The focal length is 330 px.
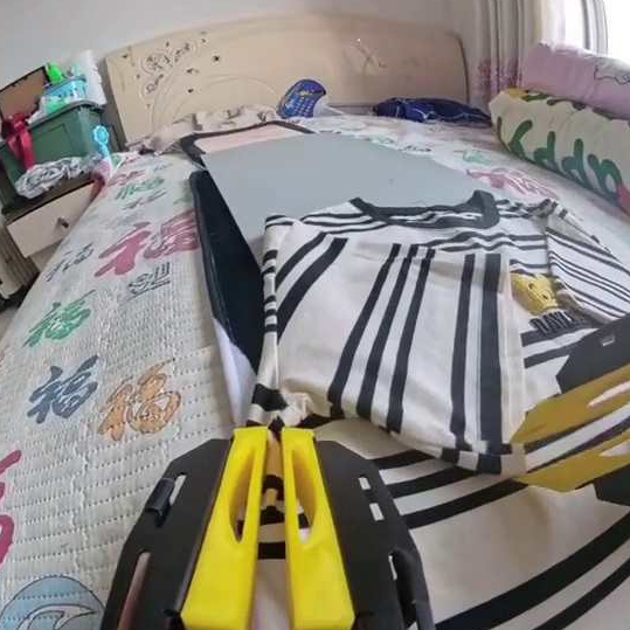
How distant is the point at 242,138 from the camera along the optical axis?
158.4cm

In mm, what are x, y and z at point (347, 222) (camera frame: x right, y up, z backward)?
(54, 153, -547)

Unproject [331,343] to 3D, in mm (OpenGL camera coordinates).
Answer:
(16, -26, -314)

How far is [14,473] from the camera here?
0.224 metres

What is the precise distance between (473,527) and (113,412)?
1.102 ft

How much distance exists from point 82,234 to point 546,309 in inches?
41.97

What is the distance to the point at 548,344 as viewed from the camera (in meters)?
0.314

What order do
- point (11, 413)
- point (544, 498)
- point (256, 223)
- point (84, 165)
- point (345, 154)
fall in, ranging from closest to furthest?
point (544, 498) < point (11, 413) < point (256, 223) < point (345, 154) < point (84, 165)

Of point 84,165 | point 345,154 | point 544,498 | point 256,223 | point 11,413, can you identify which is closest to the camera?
point 544,498

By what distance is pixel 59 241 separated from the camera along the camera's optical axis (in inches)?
63.15

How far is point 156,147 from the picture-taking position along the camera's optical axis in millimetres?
1736

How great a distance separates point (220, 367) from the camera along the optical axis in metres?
0.311

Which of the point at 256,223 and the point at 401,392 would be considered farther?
the point at 256,223

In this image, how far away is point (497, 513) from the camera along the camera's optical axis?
18.7 centimetres

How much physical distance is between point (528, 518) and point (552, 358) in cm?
17.9

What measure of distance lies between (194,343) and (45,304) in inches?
17.01

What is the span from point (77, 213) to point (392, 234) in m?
1.824

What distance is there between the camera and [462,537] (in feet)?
0.582

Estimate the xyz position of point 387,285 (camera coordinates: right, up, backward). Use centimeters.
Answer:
(8.5, 3.7, -39.3)

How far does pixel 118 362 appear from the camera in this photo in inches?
13.35

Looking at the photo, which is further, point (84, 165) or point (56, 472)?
point (84, 165)

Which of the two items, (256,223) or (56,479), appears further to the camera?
(256,223)

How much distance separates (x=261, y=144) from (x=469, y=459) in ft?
4.746
